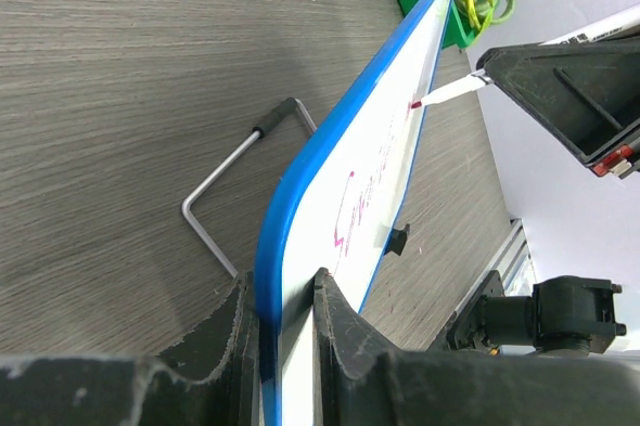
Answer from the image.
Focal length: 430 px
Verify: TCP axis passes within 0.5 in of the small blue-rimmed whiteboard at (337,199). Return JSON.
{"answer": false}

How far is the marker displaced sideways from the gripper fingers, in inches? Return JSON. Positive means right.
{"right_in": 7}

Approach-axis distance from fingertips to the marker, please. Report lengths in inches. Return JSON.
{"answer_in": 6}

